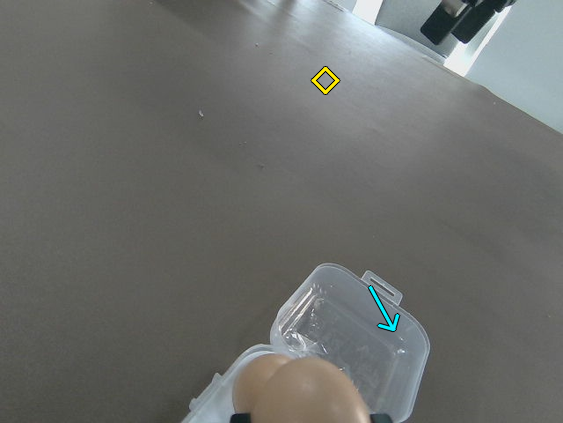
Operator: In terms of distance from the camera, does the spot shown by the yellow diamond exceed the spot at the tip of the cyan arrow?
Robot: yes
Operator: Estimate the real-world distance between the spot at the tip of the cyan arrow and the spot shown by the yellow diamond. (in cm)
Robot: 47.4 cm
